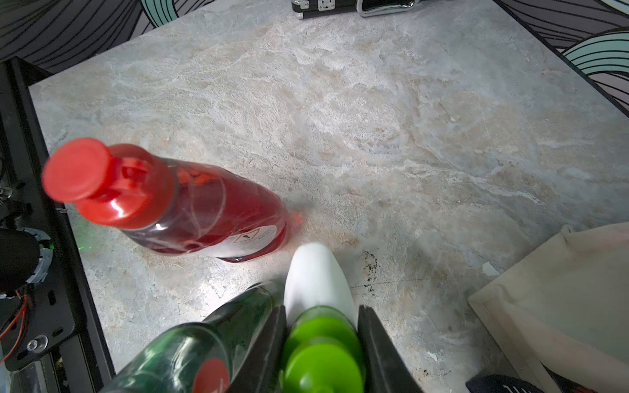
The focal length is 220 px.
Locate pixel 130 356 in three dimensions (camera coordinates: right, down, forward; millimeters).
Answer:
(-204, 162, 237)

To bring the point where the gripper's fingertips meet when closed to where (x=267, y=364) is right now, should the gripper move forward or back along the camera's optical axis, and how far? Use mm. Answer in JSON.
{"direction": "back", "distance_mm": 36}

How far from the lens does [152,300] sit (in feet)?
0.829

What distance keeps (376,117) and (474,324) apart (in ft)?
0.870

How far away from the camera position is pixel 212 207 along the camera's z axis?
4.38 inches

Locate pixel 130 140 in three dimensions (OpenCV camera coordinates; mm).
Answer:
(-269, -71, 312)

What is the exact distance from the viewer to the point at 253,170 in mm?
299

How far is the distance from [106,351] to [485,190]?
18.81 inches

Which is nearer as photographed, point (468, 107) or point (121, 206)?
point (121, 206)

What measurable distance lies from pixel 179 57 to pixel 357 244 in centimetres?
39.0

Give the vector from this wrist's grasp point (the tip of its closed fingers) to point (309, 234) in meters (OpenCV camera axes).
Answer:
(-0.014, -0.005, 0.178)

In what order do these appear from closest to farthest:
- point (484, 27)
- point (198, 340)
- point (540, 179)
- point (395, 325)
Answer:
point (198, 340)
point (395, 325)
point (540, 179)
point (484, 27)

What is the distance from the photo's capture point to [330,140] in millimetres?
311

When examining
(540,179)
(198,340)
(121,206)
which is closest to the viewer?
(121,206)

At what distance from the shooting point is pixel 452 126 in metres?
0.314

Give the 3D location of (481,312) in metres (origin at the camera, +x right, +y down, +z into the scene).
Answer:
(0.175, 0.120, 0.240)

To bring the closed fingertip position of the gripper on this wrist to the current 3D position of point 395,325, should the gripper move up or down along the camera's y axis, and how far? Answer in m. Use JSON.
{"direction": "down", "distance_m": 0.084}

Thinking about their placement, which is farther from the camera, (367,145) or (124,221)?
(367,145)

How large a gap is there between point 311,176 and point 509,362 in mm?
289

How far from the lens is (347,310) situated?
9.0 centimetres

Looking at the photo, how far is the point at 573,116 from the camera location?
0.317 metres

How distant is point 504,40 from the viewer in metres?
0.359

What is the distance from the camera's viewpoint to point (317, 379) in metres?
0.059

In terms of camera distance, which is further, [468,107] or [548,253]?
[468,107]

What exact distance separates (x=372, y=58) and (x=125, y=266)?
0.433 meters

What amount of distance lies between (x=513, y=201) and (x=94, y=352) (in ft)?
1.687

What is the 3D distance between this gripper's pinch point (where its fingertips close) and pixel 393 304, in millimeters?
187
